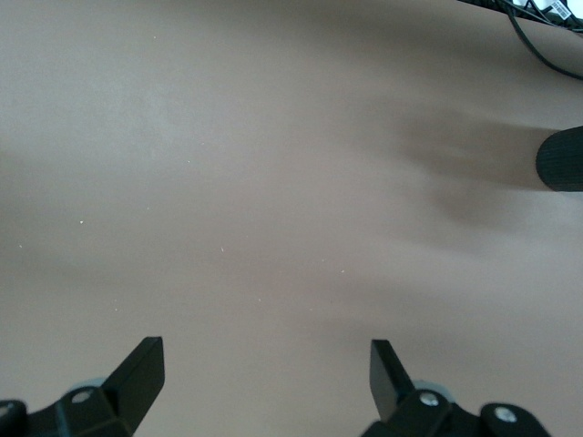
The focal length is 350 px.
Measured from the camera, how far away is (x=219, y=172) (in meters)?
0.537

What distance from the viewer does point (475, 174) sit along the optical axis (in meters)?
0.546

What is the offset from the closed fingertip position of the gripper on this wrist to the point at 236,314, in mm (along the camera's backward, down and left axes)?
(-394, 90, 80)

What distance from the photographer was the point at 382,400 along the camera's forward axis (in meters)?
0.127

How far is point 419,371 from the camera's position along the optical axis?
57.3 centimetres

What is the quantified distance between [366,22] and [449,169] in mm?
256

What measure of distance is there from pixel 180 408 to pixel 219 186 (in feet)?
1.205

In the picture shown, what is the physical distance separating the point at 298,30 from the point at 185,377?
568mm

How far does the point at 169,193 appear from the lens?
538 mm

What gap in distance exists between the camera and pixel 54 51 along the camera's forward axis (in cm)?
51.6

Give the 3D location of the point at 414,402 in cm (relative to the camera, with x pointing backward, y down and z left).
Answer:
(-10.3, 5.4, -3.6)

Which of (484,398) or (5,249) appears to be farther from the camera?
(484,398)

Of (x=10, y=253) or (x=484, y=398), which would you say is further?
(x=484, y=398)

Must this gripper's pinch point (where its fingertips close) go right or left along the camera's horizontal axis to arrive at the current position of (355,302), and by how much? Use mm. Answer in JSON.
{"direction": "right", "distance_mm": 109}

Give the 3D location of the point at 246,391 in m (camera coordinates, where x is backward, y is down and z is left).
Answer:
(-0.570, 0.278, 0.077)

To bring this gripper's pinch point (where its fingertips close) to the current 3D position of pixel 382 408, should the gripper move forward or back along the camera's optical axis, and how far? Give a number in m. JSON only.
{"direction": "back", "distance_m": 0.036}

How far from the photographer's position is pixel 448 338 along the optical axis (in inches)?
22.41

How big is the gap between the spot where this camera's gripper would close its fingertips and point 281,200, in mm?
389

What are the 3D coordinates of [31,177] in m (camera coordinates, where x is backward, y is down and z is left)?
(-0.531, -0.064, 0.399)

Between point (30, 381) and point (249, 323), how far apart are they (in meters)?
0.363

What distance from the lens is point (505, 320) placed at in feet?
1.865

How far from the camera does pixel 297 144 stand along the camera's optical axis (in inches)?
21.08

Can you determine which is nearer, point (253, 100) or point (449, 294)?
point (253, 100)

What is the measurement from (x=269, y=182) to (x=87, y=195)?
0.278 meters

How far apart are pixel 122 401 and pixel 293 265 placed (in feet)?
1.449
